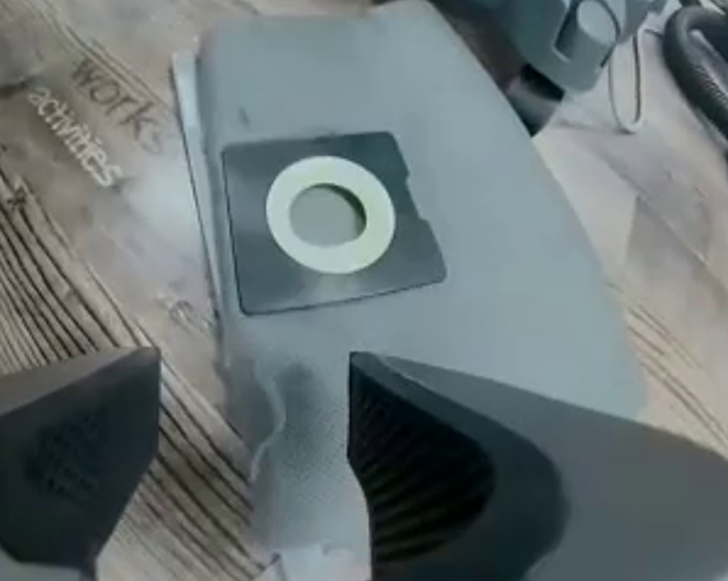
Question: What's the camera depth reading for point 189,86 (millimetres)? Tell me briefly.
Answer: Approximately 179 millimetres.

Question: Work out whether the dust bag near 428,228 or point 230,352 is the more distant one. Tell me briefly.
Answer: It would be the dust bag near 428,228.

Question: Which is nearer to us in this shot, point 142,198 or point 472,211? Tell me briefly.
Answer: Point 142,198 is closer to the camera.

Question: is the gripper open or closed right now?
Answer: open

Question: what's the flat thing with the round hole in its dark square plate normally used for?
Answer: collecting dust in a vacuum

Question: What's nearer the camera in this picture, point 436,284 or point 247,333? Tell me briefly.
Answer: point 247,333

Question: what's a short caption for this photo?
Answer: gripper over a grey bag on a wood-patterned surface

